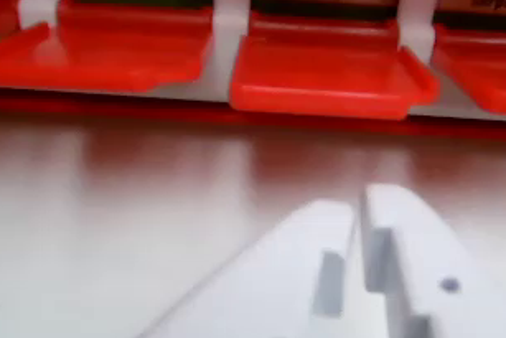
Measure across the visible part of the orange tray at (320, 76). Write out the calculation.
Physical size ≈ 2.8 cm
Opposite edges: (235, 68), (431, 72)
Size in the image = √((431 − 235)² + (72 − 68)²) = 196 px
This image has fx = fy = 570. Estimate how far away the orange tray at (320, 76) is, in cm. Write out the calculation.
Depth = focal length × physical size ÷ size in the image = 570 × 2.8 ÷ 196 = 8.1 cm
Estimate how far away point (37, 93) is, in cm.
11.0
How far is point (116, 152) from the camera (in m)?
0.110
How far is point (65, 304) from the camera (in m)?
0.101
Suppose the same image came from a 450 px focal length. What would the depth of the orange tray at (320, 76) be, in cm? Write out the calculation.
Depth = focal length × physical size ÷ size in the image = 450 × 2.8 ÷ 196 = 6.4 cm
